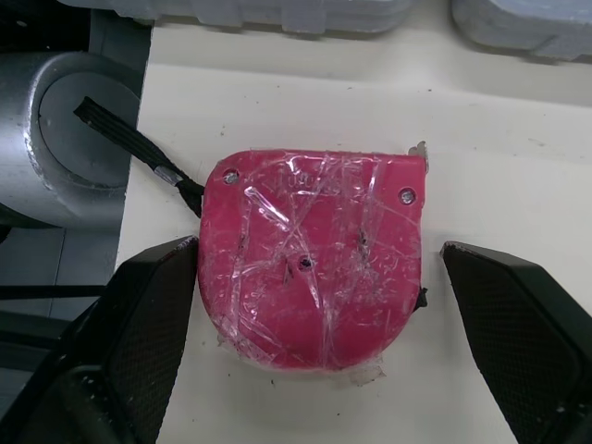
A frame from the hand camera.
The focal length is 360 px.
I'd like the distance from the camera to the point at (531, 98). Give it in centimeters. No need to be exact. 11 centimeters
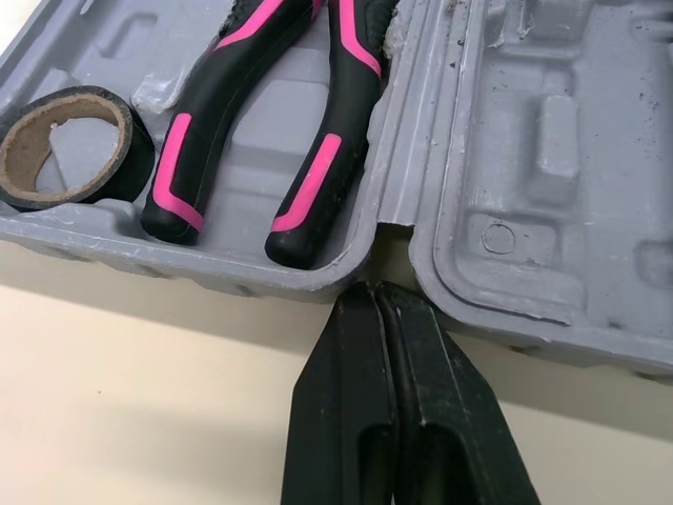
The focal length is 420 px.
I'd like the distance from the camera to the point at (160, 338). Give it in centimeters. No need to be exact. 10 centimeters
